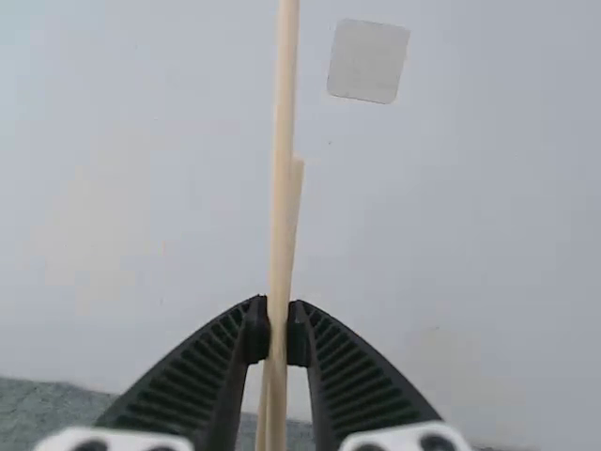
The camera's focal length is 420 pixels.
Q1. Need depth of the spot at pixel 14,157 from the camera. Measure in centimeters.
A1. 41.4 cm

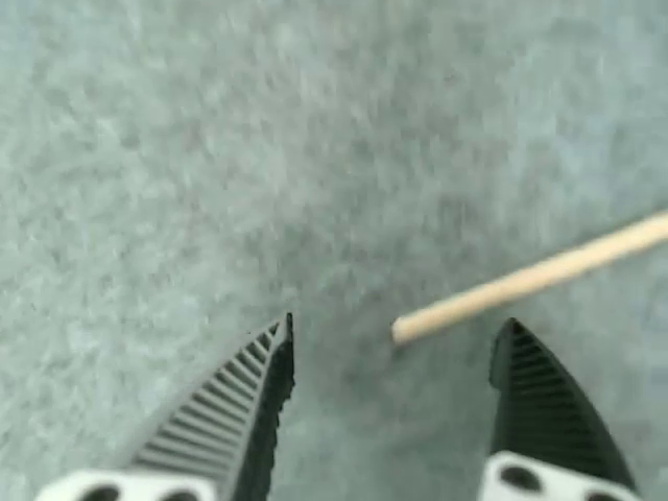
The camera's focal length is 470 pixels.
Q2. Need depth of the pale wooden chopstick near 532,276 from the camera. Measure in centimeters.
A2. 13.1 cm

